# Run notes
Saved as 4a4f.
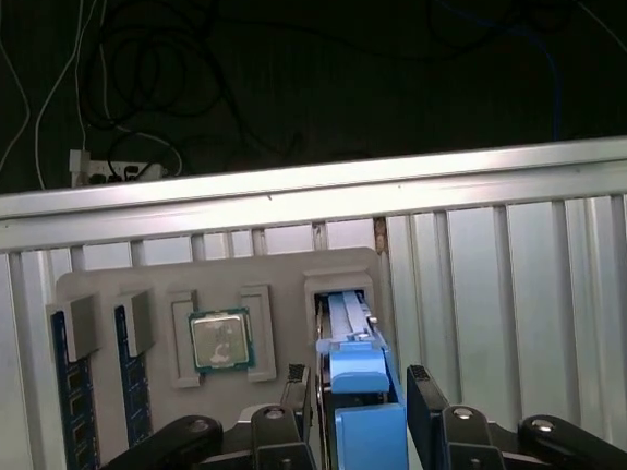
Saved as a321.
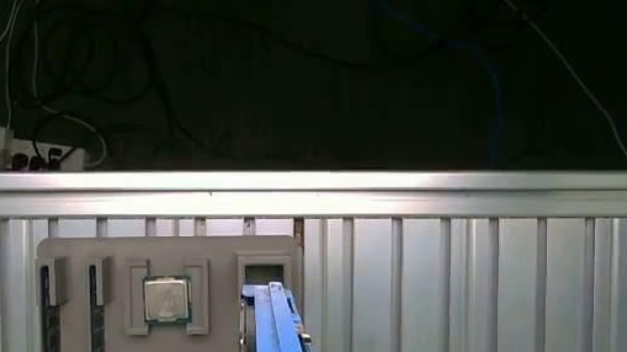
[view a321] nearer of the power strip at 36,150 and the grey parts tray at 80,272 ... The grey parts tray
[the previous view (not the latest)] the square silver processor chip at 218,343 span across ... 3.5 cm
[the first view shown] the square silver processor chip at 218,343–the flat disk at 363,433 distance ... 16.3 cm
